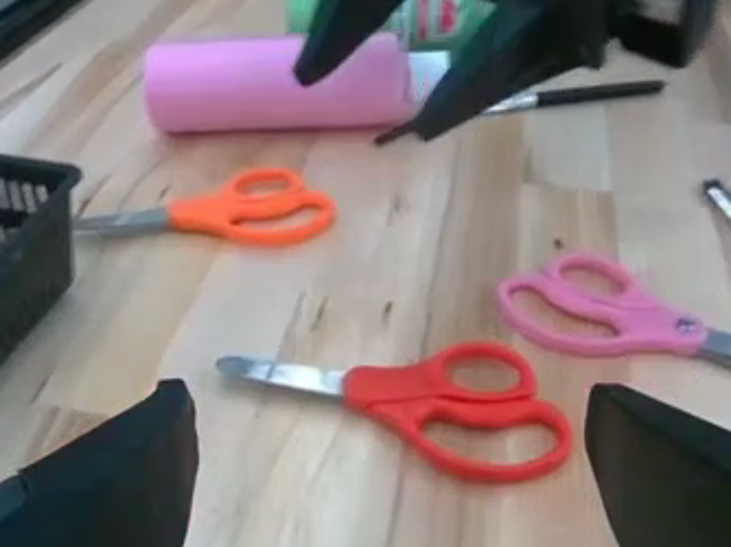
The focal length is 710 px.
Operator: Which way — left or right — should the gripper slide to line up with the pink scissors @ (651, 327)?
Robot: right
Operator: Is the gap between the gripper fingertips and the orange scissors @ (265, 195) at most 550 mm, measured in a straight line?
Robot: yes
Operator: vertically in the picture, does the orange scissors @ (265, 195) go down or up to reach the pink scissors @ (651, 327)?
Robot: down
